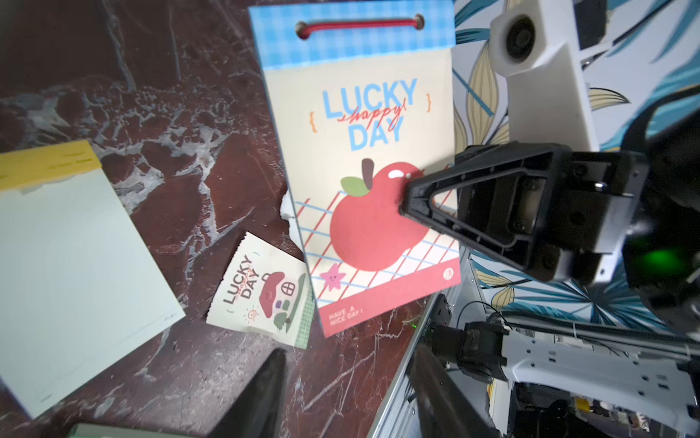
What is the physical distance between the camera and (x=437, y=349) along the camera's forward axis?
1.631ft

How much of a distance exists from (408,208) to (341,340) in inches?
11.47

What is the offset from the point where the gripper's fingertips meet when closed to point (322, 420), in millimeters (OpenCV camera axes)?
(-36, 202, 231)

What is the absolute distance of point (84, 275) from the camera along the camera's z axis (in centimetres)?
17.5

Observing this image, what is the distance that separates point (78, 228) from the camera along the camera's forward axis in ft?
0.573

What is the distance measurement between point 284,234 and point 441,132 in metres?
0.225

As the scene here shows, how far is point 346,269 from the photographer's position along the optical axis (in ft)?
0.435

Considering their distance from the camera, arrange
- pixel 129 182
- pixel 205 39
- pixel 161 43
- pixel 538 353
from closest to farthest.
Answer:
1. pixel 129 182
2. pixel 161 43
3. pixel 205 39
4. pixel 538 353

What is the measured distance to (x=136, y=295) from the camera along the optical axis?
0.193 metres

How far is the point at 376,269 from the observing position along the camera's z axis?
0.454ft

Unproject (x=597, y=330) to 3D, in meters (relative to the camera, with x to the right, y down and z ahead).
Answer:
(0.640, 0.271, 0.630)

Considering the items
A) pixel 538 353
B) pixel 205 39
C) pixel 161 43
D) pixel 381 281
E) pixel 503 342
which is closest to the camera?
pixel 381 281

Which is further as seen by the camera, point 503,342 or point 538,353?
point 503,342

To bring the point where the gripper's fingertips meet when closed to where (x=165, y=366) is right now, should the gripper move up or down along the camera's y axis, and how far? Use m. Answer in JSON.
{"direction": "down", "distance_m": 0.070}

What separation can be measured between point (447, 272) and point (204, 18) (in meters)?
0.325

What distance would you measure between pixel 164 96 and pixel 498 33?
272 millimetres

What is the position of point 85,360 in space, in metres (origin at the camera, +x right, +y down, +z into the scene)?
(-0.185, 0.093, 0.171)

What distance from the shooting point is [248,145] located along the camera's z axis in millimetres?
278

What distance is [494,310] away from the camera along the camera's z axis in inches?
31.95

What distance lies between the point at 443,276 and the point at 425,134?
0.269 ft

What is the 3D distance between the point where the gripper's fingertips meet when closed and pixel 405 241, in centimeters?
6.7

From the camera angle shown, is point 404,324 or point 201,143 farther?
point 404,324

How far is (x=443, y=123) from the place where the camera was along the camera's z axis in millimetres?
130

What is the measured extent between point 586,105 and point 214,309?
0.318 m

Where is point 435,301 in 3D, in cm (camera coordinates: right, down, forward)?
(20.1, 18.2, 57.2)

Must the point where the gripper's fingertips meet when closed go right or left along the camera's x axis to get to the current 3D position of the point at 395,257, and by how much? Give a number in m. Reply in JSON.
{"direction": "right", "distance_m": 0.026}

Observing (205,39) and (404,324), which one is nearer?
(205,39)
